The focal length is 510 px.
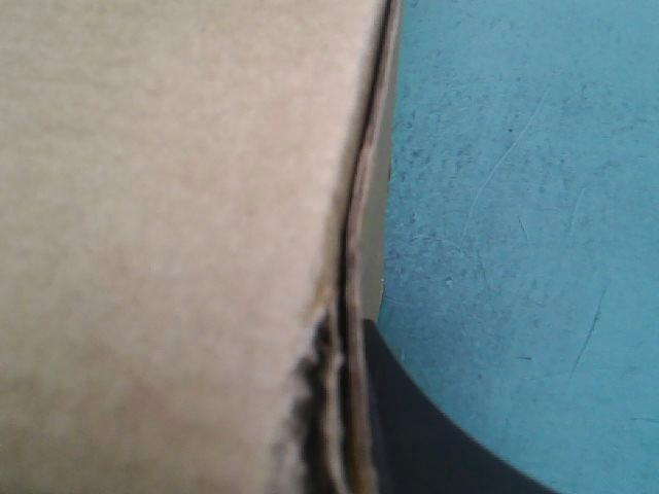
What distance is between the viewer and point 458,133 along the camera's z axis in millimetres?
281

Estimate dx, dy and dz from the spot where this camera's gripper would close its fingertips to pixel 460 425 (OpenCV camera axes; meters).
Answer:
(0.058, 0.059, 0.109)

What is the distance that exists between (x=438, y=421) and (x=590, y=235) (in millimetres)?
208

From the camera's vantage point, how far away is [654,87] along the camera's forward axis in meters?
0.274

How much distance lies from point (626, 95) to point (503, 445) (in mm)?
192

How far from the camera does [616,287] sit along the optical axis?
242 millimetres

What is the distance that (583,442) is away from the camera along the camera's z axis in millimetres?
222

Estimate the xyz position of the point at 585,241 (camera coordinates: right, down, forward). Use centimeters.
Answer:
(12.6, 0.9, 25.1)

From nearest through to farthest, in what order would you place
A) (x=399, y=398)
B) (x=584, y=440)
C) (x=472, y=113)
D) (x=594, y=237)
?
(x=399, y=398), (x=584, y=440), (x=594, y=237), (x=472, y=113)

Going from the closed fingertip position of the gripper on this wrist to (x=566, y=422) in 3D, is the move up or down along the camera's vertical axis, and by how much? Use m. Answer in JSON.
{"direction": "down", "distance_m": 0.055}

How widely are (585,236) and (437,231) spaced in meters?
0.071

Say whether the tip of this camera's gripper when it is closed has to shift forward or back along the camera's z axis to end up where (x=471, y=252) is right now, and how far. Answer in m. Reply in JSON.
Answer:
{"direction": "forward", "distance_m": 0.135}

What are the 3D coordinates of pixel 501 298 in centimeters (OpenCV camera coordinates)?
(8.4, 3.7, 24.7)

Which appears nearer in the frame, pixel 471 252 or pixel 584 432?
pixel 584 432

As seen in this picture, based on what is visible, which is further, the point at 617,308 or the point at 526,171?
the point at 526,171

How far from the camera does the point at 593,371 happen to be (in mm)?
231

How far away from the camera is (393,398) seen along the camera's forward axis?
8.4cm

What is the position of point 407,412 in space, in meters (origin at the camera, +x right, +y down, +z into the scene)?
(0.012, 0.030, 0.080)

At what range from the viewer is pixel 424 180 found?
10.81 inches

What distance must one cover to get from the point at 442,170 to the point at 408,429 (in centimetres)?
21.5

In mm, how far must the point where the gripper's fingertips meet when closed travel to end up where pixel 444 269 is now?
146

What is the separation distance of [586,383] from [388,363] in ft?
0.579

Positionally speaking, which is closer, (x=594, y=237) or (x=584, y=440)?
(x=584, y=440)

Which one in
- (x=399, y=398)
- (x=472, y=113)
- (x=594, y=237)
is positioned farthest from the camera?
(x=472, y=113)

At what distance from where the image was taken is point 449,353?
9.53 inches

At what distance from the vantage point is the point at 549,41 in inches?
11.54
